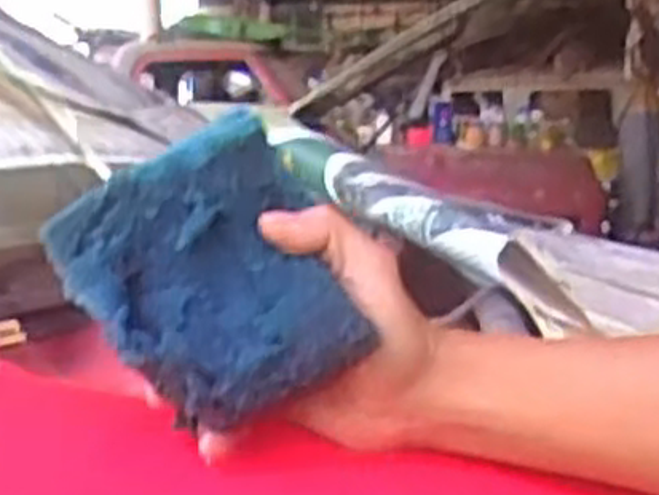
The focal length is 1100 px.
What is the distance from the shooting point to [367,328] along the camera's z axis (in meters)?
0.41

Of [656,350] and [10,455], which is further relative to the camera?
[10,455]

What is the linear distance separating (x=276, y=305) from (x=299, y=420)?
60mm

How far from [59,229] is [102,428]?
10.1 centimetres

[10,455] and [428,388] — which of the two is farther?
[10,455]

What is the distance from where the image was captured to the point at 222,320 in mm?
431

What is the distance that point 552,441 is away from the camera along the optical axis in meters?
0.43

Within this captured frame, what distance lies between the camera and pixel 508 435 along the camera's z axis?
17.29 inches

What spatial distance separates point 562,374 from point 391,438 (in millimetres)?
72

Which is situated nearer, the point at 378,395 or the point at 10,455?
the point at 378,395

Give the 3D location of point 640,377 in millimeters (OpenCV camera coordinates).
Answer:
(117, 49, 425)

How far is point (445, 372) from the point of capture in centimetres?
43.6

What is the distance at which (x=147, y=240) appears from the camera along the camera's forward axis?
0.43 m

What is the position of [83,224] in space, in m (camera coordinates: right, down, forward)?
(-0.097, -0.009, 0.430)

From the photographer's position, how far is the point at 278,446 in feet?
1.49

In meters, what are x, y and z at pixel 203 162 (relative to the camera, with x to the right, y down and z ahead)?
(-0.048, -0.033, 0.421)

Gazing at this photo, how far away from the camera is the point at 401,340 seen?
0.43 meters

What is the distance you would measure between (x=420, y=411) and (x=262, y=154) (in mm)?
119

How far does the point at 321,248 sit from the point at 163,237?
6.2cm

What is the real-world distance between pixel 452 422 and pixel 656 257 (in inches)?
52.29

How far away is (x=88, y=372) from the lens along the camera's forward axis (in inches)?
23.06
